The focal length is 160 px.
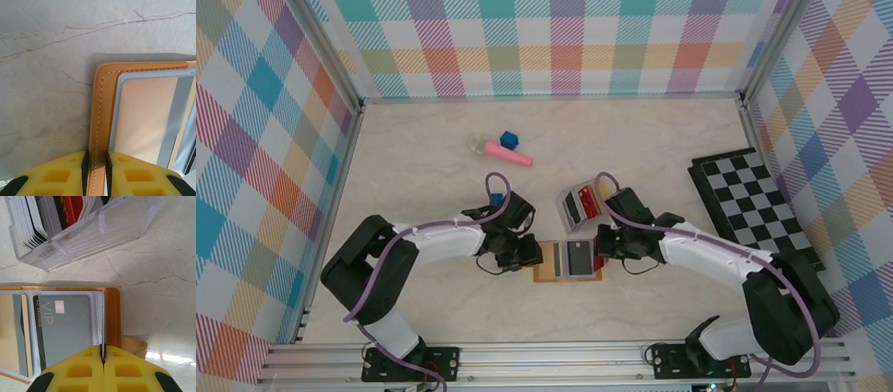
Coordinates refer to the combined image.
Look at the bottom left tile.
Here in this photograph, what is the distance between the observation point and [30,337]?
0.157 m

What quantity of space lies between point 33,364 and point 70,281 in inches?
3.64

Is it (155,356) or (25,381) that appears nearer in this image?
(155,356)

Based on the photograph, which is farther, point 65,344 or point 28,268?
point 28,268

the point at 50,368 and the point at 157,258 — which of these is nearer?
the point at 50,368

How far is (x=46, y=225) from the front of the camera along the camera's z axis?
0.282 feet

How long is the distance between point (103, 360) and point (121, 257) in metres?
0.080

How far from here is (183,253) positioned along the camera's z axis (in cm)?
10.8

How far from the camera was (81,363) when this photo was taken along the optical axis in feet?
0.231

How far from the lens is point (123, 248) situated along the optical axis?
0.404 ft

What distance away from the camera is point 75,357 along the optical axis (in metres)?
0.076

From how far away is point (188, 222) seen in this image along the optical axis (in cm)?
10.5

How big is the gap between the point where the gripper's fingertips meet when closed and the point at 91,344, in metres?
0.041

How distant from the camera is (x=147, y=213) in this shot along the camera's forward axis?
0.111 m

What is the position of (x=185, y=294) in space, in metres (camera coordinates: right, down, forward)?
(0.061, 0.000, 0.111)

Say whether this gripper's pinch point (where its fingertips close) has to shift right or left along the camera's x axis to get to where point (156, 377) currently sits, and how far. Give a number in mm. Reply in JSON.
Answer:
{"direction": "right", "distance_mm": 19}

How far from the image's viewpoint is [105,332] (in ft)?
0.427

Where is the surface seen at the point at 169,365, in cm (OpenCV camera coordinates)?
(5.5, 5.5, 12.1)

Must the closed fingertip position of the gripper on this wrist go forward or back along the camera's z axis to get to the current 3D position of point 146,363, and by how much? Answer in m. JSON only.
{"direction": "back", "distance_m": 0.024}

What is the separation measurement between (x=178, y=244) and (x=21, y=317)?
0.494 feet

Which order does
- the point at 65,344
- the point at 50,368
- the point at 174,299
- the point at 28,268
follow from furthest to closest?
the point at 28,268, the point at 65,344, the point at 174,299, the point at 50,368

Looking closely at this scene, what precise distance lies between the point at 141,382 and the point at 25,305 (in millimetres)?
132

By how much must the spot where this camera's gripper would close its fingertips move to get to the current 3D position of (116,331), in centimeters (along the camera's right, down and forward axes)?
(1.2, -0.5, 3.8)

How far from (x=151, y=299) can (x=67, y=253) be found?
0.071m

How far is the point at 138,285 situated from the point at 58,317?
0.072 m

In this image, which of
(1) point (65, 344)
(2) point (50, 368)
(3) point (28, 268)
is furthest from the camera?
(3) point (28, 268)

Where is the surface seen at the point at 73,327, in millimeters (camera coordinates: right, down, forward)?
(-21, 28, 135)
